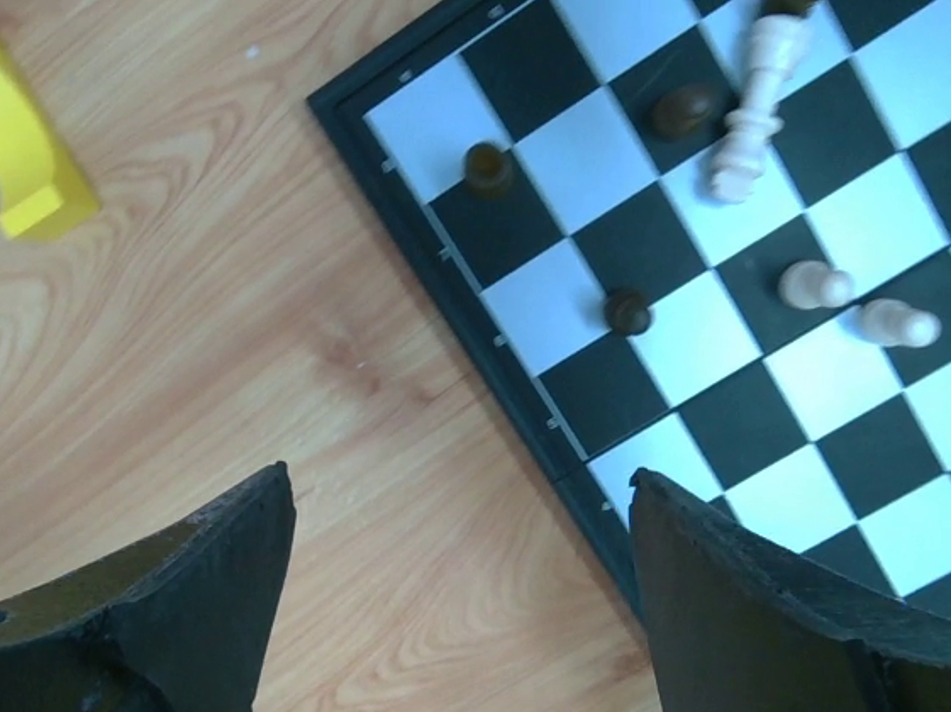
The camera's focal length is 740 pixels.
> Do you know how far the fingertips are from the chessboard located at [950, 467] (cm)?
~20.6cm
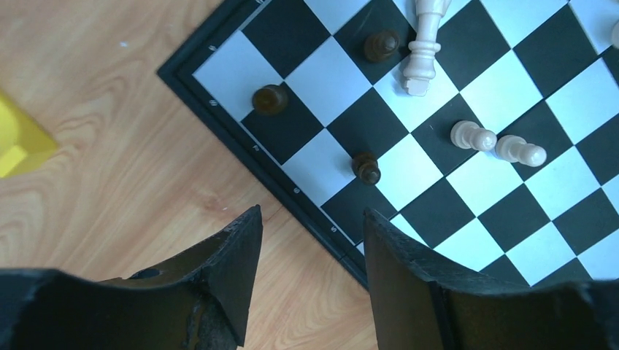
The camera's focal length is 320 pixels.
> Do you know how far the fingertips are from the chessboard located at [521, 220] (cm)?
~14.6cm
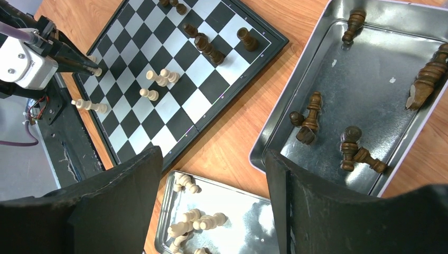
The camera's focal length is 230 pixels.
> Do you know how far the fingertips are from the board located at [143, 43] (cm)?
~30.4cm
